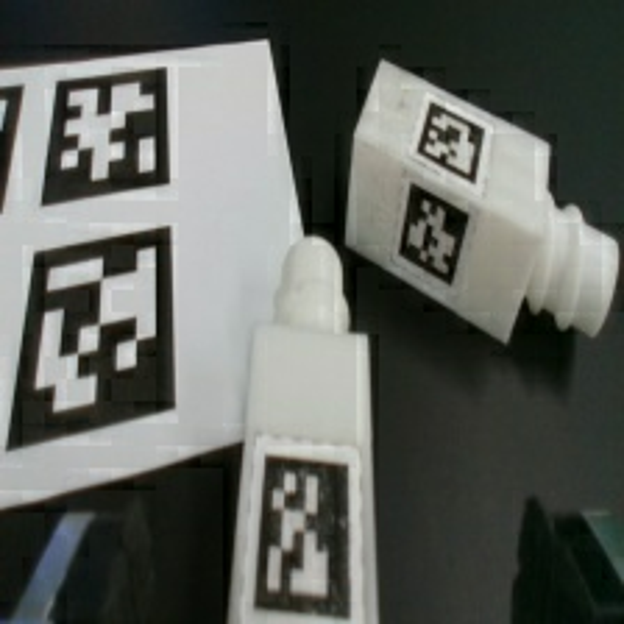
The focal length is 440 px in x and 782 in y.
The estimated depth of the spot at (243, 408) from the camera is 139 mm.
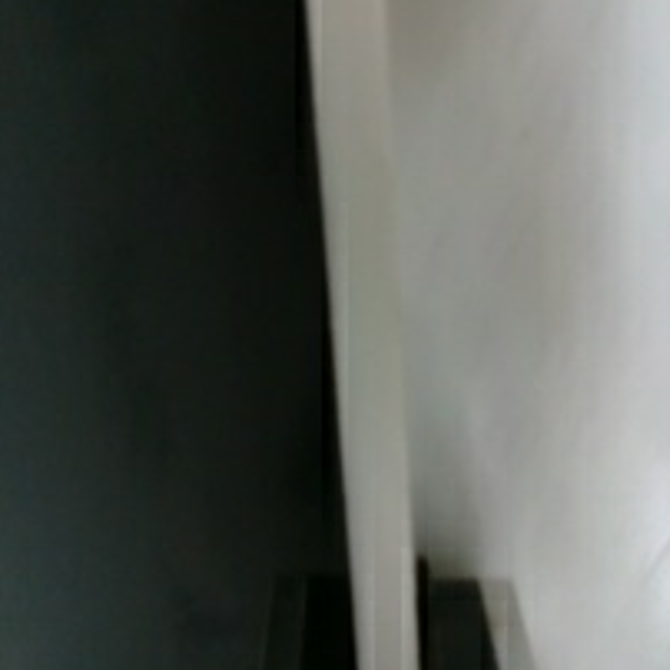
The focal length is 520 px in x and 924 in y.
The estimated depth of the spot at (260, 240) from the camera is 67 mm.
